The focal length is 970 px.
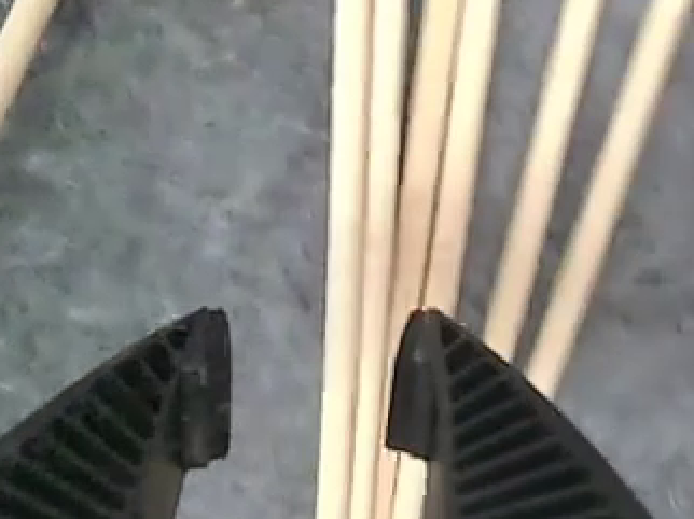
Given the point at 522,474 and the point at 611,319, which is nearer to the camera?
the point at 522,474

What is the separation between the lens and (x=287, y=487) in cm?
18.4

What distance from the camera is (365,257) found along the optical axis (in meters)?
0.166

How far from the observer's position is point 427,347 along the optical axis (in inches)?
4.84

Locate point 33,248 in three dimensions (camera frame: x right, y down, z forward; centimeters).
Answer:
(-5.4, -0.2, 16.5)

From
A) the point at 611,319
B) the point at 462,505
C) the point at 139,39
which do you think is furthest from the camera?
the point at 611,319

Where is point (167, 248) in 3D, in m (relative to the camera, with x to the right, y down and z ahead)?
(-0.031, -0.002, 0.166)

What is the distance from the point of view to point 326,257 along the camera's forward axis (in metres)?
0.169

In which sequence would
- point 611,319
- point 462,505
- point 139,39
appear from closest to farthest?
point 462,505
point 139,39
point 611,319

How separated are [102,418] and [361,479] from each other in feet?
0.269

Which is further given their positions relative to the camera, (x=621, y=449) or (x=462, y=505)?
(x=621, y=449)

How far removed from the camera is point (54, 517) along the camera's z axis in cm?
9.3

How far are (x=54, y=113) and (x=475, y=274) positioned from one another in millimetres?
77

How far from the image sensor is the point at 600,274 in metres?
0.173

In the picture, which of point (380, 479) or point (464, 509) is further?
point (380, 479)

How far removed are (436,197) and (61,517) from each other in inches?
3.54

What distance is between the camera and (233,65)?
0.157m

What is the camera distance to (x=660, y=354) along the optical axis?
0.179 meters

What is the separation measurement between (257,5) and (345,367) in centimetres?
6.4

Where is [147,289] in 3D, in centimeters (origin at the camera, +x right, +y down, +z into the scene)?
(-3.5, 0.5, 16.9)

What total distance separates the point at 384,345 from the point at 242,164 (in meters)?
0.040

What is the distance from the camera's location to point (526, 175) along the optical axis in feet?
0.537
